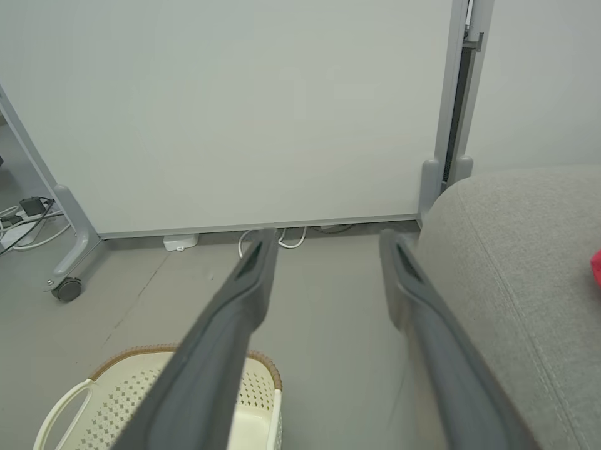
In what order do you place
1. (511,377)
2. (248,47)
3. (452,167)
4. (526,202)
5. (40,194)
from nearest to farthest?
(511,377), (526,202), (248,47), (452,167), (40,194)

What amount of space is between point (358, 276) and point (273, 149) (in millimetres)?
375

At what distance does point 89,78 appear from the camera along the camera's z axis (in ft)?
2.199

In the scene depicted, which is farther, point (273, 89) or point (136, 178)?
point (136, 178)

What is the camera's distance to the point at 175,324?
28.54 inches

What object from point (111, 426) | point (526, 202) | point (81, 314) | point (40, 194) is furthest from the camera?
point (40, 194)

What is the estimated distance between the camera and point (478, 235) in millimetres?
334

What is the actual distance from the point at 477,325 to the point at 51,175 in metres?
1.008

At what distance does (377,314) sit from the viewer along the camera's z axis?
0.660 m

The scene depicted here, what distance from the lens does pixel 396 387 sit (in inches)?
20.88

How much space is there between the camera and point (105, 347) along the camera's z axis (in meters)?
0.700

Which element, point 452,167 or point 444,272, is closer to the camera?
point 444,272

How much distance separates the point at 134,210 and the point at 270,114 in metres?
0.477

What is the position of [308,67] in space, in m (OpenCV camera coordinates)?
(0.015, -0.321, 0.617)

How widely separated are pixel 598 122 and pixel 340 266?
689 mm

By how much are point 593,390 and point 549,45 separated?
2.149 ft

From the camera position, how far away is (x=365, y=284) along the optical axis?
0.734 m

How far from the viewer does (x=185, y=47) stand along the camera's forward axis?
2.028ft

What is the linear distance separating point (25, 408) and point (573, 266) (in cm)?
91.4

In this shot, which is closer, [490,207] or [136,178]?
[490,207]

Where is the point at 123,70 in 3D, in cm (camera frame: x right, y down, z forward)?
(-36.7, -32.2, 65.5)

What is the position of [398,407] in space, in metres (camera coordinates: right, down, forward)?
(0.166, 0.313, 0.504)

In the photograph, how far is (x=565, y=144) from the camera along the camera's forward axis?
0.644m
